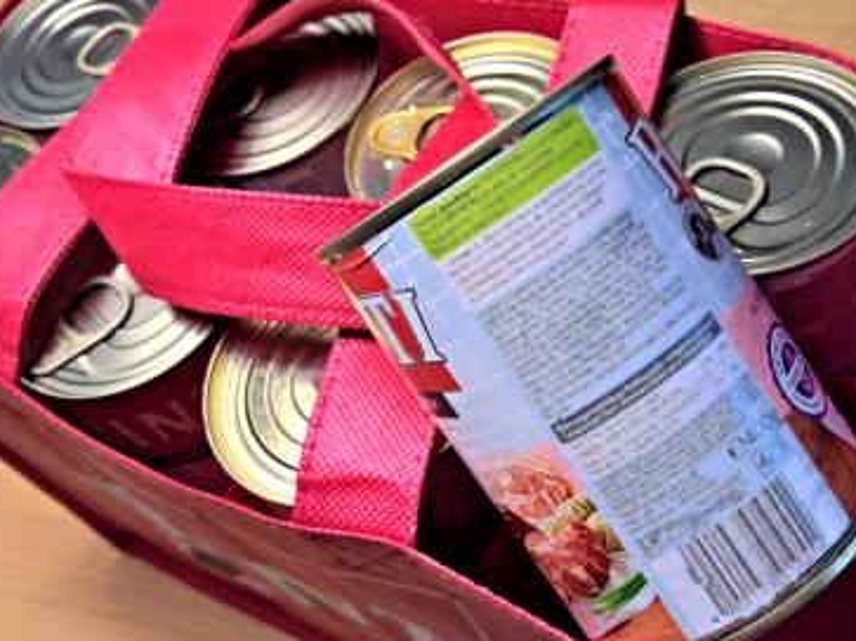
Question: Is distance camera to the can rim at (463, 163) smaller than 200 mm? (yes/no)
Answer: no

Question: Is distance camera to the pull tab ring at (83, 338) smaller than 300 mm? (yes/no)
Answer: no

Question: Is distance camera to the tin can lid at (784, 149) smaller than 1000 mm? (yes/no)
Answer: yes

Question: Is distance camera to the canned food at (614, 375) smaller than 300 mm? (yes/no)
Answer: no

